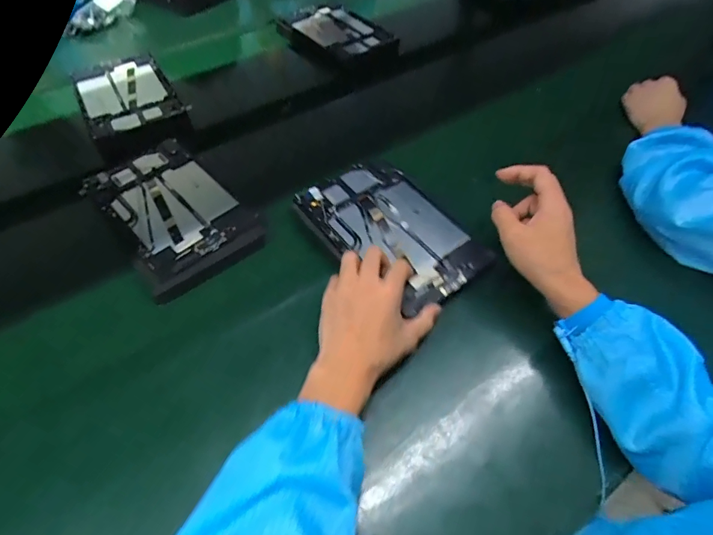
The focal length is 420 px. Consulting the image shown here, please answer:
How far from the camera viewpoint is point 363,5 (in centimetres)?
112.9

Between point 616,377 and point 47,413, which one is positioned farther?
point 47,413

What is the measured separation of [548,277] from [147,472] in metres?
0.477

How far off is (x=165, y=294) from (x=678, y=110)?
2.782 feet

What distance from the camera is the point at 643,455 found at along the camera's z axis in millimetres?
376

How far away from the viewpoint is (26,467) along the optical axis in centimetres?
41.8

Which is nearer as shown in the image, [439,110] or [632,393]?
[632,393]

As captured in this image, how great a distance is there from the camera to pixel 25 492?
41.1cm

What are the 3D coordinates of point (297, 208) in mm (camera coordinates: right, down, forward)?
(-78, -78, 554)

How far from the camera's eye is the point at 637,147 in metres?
0.586

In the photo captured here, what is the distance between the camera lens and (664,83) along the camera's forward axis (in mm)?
673

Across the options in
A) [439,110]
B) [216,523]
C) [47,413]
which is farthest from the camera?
[439,110]

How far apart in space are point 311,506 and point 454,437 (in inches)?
7.41

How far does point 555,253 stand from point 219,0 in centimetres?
102.0

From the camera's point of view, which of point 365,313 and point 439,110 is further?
point 439,110

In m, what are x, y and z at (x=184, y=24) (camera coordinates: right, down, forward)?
(-0.435, -0.616, 1.060)

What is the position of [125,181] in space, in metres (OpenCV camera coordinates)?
(-0.334, -0.125, 0.605)

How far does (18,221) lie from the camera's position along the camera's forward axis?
53.4 cm

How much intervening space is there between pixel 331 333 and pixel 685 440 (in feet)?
1.052

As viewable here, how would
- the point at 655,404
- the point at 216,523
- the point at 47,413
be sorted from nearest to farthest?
the point at 216,523 < the point at 655,404 < the point at 47,413

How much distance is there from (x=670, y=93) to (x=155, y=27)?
1143mm

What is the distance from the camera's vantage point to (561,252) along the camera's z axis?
0.426 metres

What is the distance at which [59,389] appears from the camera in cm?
44.5
